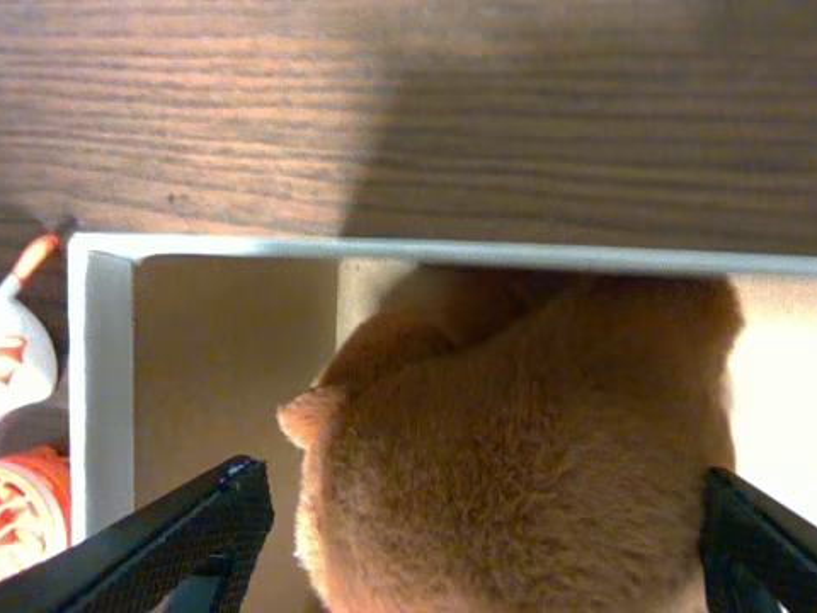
Measured left/right from the fingertips, the orange toy at pixel column 7, row 499 sits 0.165 meters to the left.
Along where the gripper points, the separation between its tips and the orange toy at pixel column 7, row 499 is 0.073 meters.
